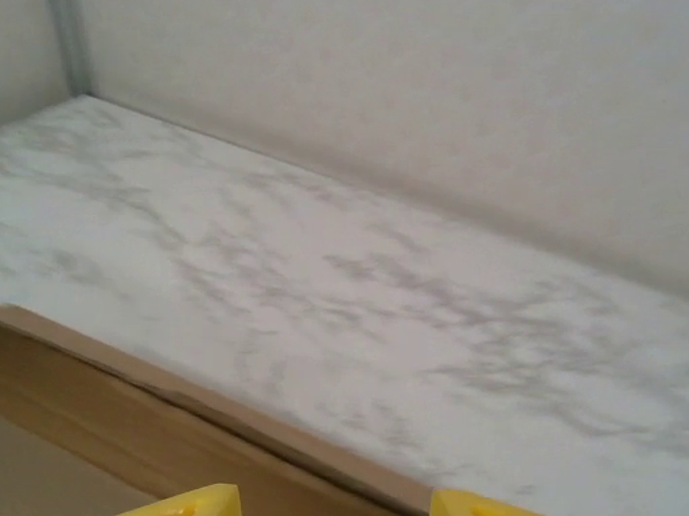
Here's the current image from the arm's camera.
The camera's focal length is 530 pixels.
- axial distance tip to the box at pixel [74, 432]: 13.5 centimeters
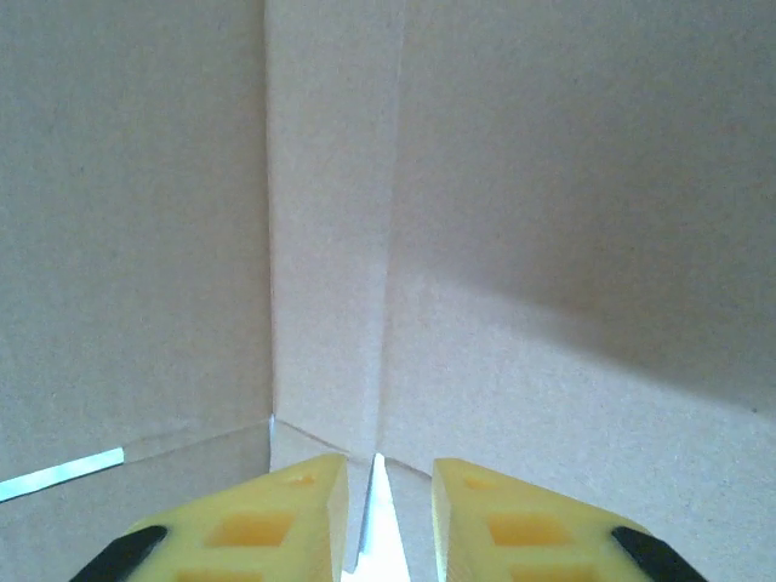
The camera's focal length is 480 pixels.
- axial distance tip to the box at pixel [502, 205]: 4.8 centimeters
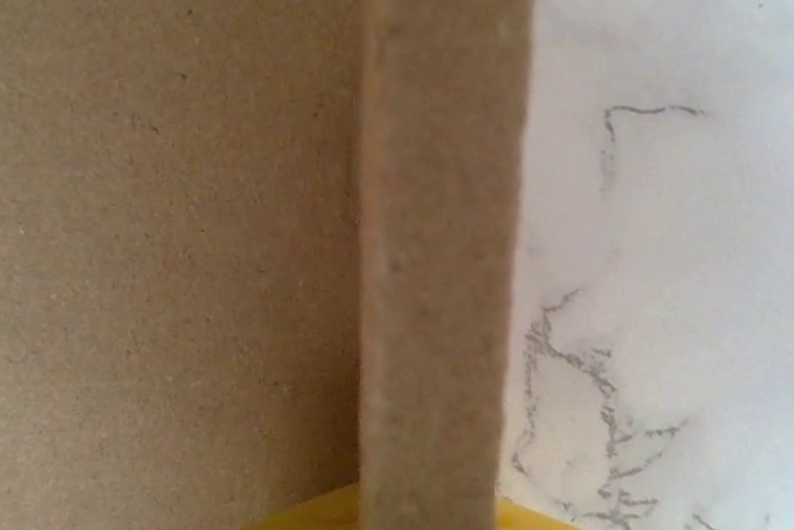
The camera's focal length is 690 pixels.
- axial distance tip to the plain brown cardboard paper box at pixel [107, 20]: 0.9 centimeters
